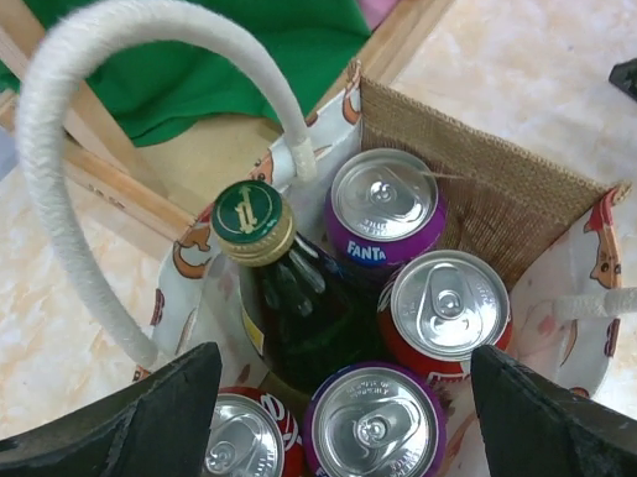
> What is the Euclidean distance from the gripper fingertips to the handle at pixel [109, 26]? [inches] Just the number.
4.1
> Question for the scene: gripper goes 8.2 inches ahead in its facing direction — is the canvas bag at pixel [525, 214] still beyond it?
no
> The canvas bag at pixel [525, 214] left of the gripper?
no
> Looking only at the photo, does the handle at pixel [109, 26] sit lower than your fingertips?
no
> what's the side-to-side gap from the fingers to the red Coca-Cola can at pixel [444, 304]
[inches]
right: 1.8
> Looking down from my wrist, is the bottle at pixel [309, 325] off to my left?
yes
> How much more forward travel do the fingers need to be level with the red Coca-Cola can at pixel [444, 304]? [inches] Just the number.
2.4
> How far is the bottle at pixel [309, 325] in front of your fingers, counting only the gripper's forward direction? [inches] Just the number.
2.0
